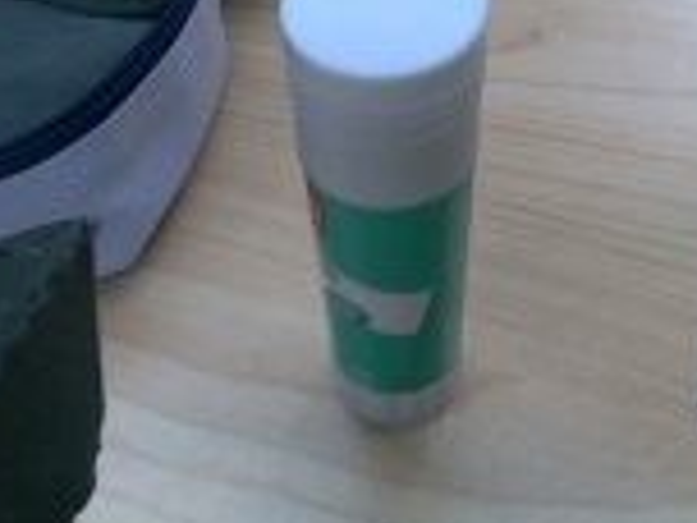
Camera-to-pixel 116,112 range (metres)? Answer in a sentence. The depth of pixel 116,112 is 0.192 m.
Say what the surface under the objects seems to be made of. Light-coloured wood
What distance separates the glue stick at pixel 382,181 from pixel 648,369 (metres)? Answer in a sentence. The distance of the glue stick at pixel 382,181 from pixel 648,369 is about 0.090 m.
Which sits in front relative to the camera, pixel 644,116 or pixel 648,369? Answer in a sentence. Looking at pixel 644,116 and pixel 648,369, the camera sits closer to pixel 648,369.
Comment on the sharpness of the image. The image is soft and blurry, with little fine detail visible.
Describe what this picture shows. A white tube with a green label stands upright on a pale wood-grain surface, with a pale item with dark blue trim and a dark object partly in view on the left.
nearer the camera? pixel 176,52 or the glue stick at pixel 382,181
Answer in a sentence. Pixel 176,52 and the glue stick at pixel 382,181 differ in depth, and the closer of them is the glue stick at pixel 382,181.
